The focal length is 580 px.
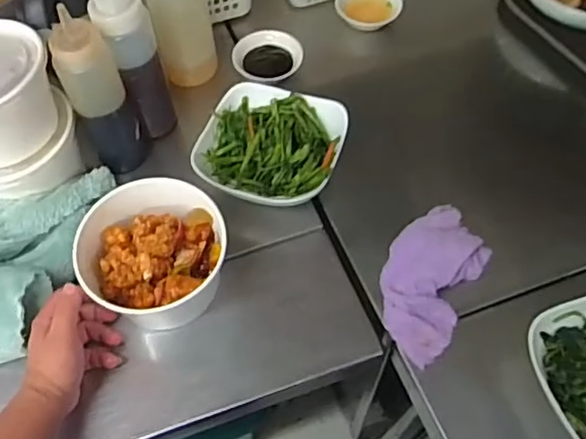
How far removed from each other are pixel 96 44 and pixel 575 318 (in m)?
0.50

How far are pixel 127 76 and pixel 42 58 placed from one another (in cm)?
10.2

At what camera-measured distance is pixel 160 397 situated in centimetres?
54.4

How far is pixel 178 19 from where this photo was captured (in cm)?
64.9

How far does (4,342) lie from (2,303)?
3.8cm

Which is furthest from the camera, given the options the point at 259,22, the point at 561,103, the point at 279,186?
the point at 259,22

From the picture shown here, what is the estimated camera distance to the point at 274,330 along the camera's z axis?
57.7 centimetres

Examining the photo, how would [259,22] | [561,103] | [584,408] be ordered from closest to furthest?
[584,408]
[561,103]
[259,22]

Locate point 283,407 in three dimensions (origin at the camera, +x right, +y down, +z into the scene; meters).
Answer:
(-0.023, 0.410, 1.272)

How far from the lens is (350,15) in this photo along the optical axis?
0.82 metres

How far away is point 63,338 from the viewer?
0.48m

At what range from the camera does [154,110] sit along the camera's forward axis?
2.160 feet

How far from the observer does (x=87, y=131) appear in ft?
1.97

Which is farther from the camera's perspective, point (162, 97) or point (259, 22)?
point (259, 22)

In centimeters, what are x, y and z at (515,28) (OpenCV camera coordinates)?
(29.3, -25.5, 78.5)

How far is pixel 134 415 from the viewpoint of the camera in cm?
53.1

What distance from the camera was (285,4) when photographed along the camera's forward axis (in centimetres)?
81.5

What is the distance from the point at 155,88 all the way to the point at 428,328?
0.39 m

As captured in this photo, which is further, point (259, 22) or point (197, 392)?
point (259, 22)

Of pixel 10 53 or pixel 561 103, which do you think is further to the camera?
pixel 561 103

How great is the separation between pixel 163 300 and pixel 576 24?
60.3 cm

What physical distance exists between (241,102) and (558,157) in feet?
1.33

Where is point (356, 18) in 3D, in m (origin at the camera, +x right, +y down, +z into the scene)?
(0.086, -0.283, 0.815)
